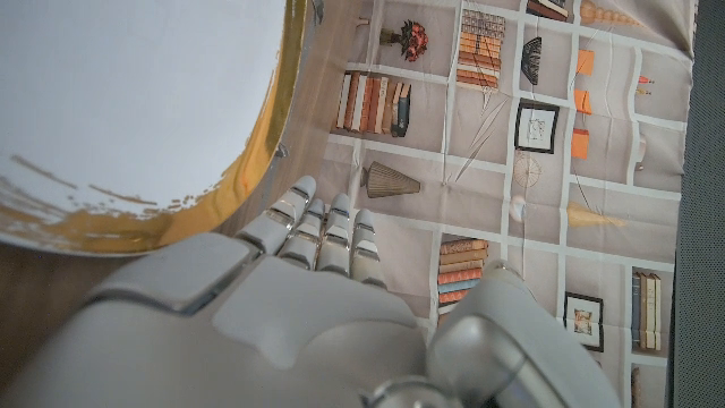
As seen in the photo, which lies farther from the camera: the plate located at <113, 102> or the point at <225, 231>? The farther one is the point at <225, 231>.
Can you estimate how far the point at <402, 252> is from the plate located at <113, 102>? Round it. My estimate is 51 cm.
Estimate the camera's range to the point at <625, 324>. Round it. That's 58 cm.
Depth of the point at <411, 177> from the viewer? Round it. 58 cm, roughly.
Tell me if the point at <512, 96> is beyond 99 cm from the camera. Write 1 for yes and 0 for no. 0
